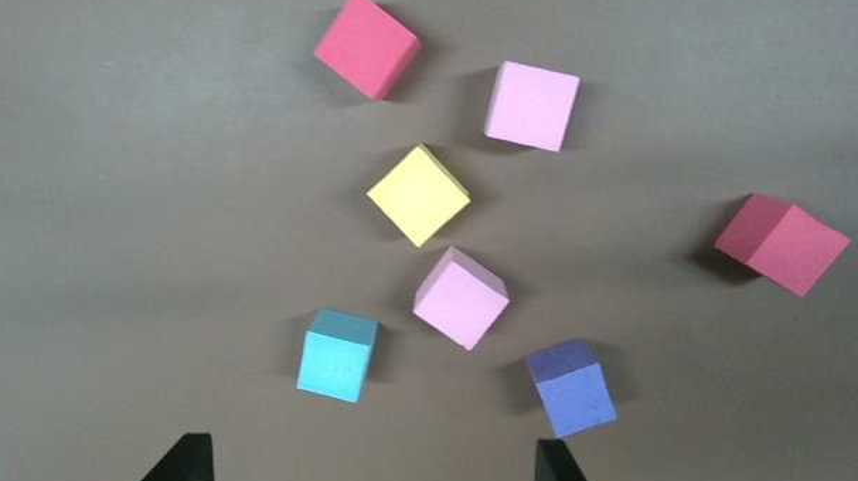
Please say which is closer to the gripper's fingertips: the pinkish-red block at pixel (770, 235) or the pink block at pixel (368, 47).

The pink block.

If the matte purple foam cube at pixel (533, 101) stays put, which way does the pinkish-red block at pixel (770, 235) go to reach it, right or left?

Left.

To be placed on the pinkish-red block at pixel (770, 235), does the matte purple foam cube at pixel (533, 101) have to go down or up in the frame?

Down.

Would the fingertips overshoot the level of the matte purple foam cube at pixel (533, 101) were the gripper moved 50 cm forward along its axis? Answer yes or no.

Yes.

